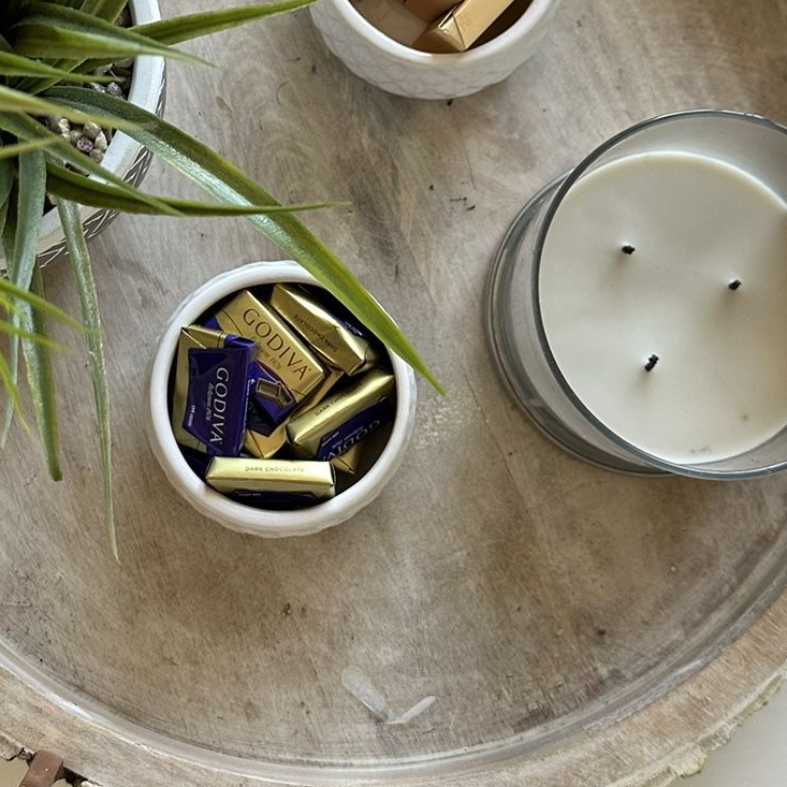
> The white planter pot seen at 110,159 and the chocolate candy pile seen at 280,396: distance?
8.3 cm
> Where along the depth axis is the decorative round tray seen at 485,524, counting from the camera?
56.0 cm
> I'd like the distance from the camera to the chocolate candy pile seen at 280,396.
52.9 cm
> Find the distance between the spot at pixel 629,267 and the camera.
54.0 cm
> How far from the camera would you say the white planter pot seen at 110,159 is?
50.6 cm
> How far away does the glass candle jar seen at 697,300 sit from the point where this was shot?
54.2 cm
